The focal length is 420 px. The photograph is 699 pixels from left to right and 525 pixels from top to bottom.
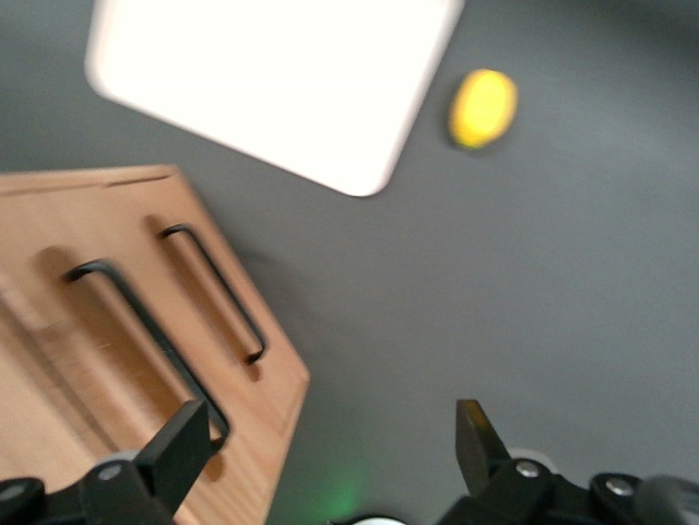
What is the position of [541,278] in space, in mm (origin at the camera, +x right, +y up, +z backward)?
(243, -20, -546)

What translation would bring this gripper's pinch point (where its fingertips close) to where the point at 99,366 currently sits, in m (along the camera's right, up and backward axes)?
(-0.164, -0.018, -0.129)

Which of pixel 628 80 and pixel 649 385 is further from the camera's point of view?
pixel 649 385

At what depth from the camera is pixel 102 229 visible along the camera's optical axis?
354 millimetres

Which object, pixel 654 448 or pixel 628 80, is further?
pixel 654 448

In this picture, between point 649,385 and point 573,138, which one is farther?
point 649,385

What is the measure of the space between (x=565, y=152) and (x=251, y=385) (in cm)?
45.2

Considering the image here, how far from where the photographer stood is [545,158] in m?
0.506

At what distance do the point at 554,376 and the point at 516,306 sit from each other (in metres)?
0.120

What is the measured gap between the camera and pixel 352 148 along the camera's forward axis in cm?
51.9

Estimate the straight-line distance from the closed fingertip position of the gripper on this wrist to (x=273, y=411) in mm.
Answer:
338

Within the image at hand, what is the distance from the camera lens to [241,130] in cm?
52.4

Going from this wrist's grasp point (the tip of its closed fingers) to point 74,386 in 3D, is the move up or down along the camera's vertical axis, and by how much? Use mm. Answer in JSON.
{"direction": "down", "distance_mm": 25}

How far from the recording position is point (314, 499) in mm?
674

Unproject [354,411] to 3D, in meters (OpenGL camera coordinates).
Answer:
(0.000, -0.221, -0.623)

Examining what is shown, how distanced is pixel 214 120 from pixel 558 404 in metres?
0.602

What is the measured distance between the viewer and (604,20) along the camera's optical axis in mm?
462

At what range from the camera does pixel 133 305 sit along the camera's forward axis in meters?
0.301

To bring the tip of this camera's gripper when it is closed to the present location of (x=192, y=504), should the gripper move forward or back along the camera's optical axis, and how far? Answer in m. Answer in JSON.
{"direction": "forward", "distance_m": 0.143}

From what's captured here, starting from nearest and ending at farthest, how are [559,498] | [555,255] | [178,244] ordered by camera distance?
[559,498]
[178,244]
[555,255]

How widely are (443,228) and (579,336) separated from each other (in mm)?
238

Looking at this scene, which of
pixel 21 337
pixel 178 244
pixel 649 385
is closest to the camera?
pixel 21 337

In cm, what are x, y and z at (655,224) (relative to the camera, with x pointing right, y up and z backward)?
(37.3, 4.7, -51.6)

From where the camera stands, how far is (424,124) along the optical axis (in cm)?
50.7

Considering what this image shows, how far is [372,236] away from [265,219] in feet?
0.467

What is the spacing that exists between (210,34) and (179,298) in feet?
1.047

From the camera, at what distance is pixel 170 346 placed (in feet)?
1.048
